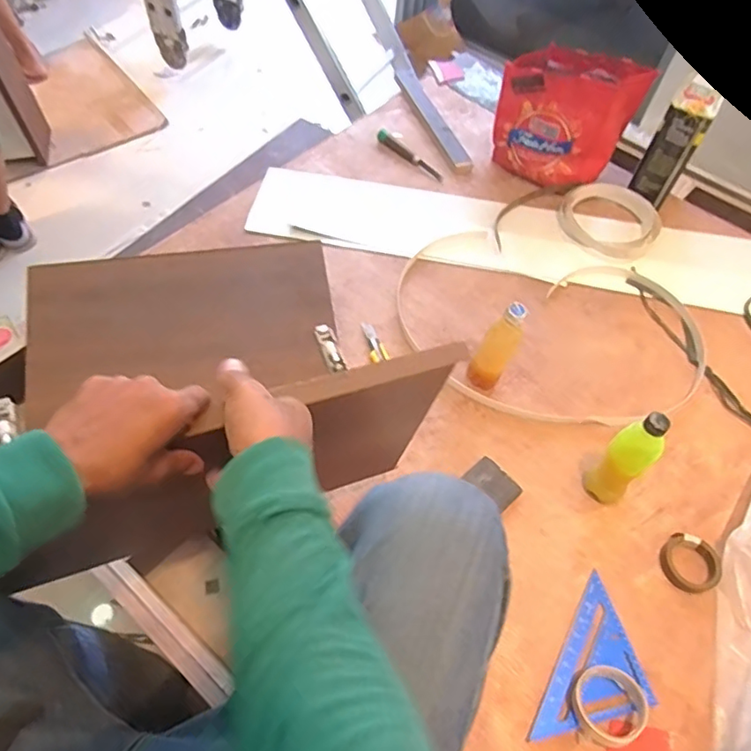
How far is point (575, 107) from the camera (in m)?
1.179
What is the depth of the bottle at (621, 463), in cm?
83.5
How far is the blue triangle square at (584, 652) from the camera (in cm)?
77.1
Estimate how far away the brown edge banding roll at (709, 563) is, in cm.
84.7
